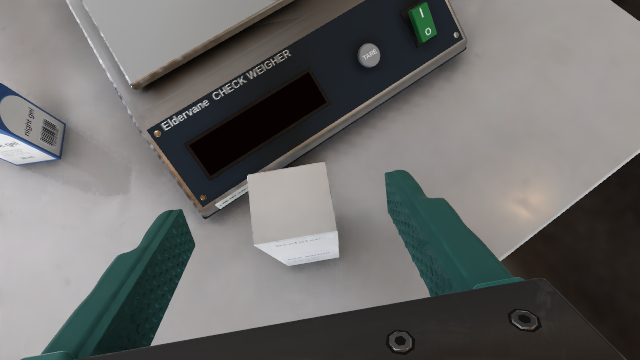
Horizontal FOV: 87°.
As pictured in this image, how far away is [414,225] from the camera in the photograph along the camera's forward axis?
111mm

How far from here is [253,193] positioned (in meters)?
0.174

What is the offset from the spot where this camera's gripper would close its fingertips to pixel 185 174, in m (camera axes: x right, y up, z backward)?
(-0.089, 0.017, -0.109)

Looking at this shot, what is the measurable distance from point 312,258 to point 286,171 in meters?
0.095

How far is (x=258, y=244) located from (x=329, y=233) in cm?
3.5

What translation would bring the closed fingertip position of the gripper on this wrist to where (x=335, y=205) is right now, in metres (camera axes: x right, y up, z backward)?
(0.027, -0.008, -0.131)

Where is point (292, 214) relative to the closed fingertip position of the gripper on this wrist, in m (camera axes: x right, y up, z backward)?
(0.001, -0.004, -0.018)

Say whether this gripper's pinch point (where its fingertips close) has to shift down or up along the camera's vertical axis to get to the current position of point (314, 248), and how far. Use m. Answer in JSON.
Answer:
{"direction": "down", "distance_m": 0.028}

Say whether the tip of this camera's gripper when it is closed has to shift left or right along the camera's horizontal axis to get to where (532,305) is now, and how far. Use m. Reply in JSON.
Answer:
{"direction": "right", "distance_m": 0.051}

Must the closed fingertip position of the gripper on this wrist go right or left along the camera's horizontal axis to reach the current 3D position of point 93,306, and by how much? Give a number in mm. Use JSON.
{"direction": "left", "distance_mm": 50}

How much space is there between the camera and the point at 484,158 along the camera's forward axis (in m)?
0.289

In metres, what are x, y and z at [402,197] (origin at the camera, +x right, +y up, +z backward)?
(0.030, -0.006, -0.125)

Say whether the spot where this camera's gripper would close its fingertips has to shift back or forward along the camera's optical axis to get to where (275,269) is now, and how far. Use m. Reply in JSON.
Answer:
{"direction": "forward", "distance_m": 0.117}

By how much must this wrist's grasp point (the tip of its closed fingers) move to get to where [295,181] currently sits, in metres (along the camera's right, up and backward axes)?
(0.002, 0.012, -0.023)

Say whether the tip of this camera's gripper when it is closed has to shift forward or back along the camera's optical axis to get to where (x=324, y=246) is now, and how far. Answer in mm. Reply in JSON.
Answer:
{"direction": "forward", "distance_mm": 51}

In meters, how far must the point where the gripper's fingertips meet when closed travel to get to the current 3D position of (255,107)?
0.138

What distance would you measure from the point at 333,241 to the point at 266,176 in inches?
2.07

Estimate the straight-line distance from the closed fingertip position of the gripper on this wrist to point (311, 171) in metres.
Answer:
0.032

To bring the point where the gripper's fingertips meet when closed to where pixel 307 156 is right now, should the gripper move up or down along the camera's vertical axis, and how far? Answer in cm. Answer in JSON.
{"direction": "up", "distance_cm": 3.4}

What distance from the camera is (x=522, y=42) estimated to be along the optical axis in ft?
1.065
